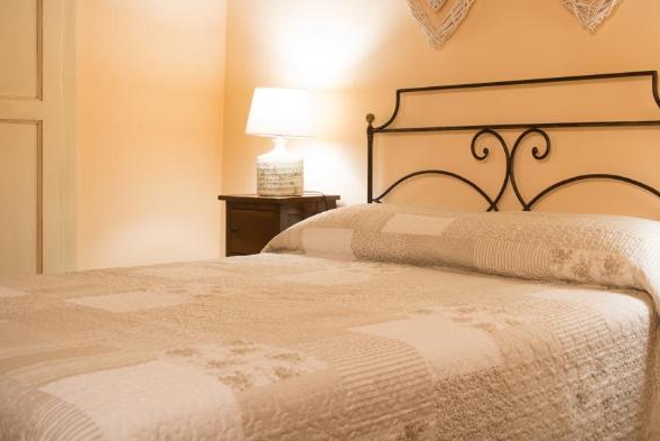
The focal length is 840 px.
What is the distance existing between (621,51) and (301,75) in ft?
5.31

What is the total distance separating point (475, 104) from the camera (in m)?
3.09

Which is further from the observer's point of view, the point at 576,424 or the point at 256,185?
the point at 256,185

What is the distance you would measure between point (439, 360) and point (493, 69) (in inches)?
69.0

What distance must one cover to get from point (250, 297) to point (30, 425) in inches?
35.3

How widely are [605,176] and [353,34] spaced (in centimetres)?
137

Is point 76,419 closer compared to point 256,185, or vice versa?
point 76,419

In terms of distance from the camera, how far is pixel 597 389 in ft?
5.93

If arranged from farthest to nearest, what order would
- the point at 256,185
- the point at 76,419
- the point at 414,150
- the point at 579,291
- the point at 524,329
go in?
the point at 256,185 > the point at 414,150 > the point at 579,291 > the point at 524,329 > the point at 76,419

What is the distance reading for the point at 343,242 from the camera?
2.76 m

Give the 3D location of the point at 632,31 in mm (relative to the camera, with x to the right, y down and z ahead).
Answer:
(966, -600, 2615)

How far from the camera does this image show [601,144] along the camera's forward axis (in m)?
2.71

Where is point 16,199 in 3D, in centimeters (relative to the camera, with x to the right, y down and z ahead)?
(-131, -9, 359)

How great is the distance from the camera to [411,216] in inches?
106

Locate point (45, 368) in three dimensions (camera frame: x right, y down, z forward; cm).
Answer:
(-44, 23, 135)

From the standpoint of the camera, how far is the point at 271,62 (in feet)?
13.1

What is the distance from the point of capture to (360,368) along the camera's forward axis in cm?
142

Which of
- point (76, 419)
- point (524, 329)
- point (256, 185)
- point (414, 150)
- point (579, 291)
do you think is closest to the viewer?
point (76, 419)

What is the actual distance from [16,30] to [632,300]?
8.98 ft

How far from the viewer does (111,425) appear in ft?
3.75

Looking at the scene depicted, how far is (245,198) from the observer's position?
3.50 meters

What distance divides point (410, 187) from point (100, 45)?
158 cm

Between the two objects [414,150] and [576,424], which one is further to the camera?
[414,150]
